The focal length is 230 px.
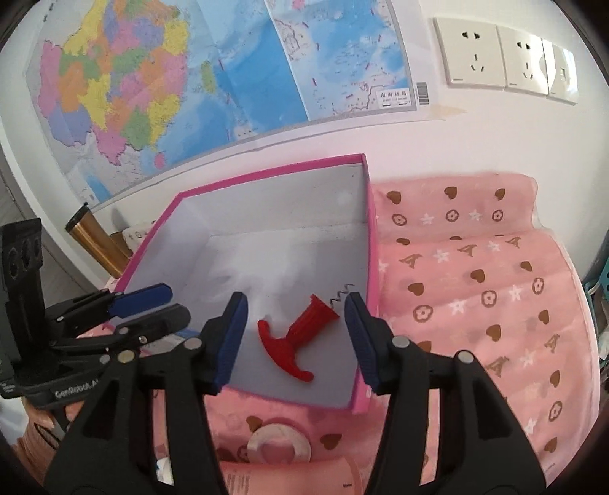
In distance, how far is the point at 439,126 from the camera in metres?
0.218

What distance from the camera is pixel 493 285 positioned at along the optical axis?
18.3 centimetres

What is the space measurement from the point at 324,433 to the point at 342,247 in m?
0.216

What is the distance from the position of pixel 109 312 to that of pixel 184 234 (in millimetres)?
222

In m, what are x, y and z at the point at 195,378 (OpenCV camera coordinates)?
(-0.032, 0.045, 0.061)

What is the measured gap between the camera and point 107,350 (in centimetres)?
9.1

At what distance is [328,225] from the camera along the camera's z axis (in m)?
0.325

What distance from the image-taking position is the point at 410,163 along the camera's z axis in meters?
0.265

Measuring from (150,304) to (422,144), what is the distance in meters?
0.335

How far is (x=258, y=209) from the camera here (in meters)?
0.333

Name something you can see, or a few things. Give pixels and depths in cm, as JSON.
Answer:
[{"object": "red corkscrew", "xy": [291, 339], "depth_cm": 21.7}, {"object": "pink-rimmed box", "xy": [265, 174], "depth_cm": 28.5}]

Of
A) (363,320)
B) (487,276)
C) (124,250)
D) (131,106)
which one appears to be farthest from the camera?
(124,250)

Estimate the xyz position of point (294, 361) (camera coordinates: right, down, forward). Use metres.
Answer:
(-0.001, 0.120, 0.208)

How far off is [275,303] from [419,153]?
10.11 inches

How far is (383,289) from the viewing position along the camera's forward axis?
0.789 ft

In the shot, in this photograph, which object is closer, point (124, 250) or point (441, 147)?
point (441, 147)

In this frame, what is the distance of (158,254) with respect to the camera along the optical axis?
29.8 centimetres

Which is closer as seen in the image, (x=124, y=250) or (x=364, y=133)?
(x=364, y=133)
